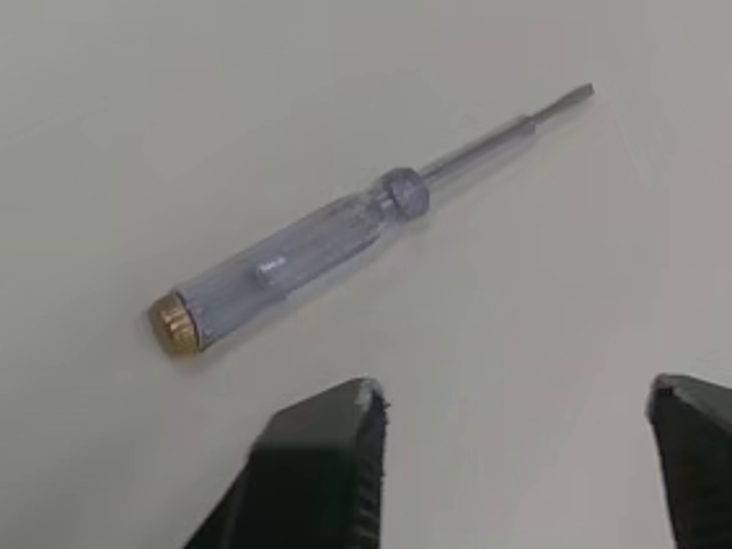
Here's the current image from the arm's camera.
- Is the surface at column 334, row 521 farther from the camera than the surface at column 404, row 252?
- nope
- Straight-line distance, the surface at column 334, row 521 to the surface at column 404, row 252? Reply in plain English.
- They're about 17 cm apart.
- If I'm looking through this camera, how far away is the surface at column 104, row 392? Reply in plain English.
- Approximately 20 cm.
